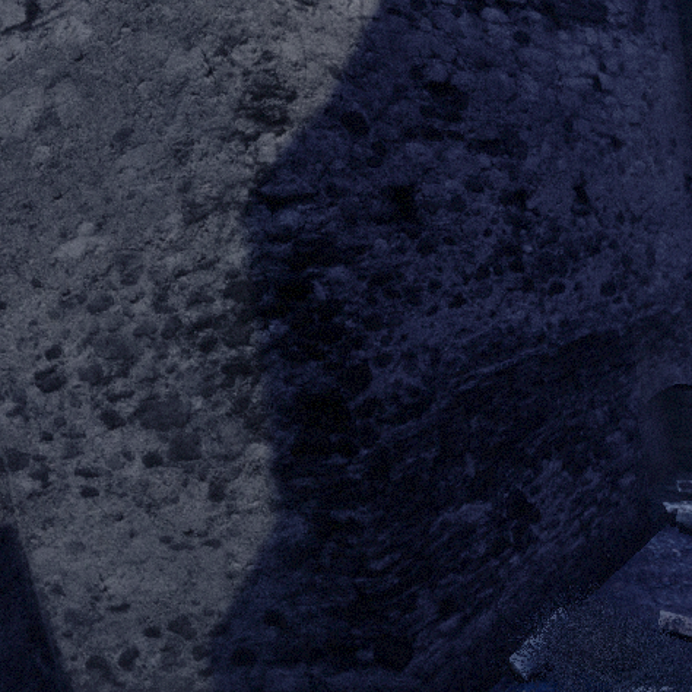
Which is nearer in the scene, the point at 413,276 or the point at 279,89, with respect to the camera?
the point at 279,89

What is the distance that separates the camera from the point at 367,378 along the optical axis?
336 centimetres

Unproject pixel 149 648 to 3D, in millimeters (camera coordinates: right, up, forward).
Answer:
(-1541, -2364, 3869)

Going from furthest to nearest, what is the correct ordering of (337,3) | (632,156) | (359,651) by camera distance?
(632,156)
(359,651)
(337,3)

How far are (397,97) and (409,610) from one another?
3854 millimetres

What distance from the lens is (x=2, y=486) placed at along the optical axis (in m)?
3.92

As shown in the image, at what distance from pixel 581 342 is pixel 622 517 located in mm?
1929

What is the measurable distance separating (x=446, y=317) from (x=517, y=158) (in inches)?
68.7

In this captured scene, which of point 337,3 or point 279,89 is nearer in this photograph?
point 279,89

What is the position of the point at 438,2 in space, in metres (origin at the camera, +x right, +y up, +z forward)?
(0.78, 2.90, 3.73)

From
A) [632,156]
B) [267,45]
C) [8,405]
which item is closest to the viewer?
[267,45]

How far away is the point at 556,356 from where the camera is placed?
173 inches

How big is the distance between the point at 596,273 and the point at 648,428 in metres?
2.53

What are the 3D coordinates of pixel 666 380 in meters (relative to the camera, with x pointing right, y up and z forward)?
(3.77, -0.39, 5.49)

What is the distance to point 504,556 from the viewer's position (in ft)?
13.2

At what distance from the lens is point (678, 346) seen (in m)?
5.65

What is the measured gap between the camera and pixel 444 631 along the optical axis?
12.1 ft

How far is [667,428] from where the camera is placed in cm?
622

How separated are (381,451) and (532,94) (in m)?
3.62

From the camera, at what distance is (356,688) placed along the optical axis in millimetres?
3568

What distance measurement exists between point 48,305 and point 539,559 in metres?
4.60

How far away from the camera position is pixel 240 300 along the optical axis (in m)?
3.30

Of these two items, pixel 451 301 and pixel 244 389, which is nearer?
pixel 244 389
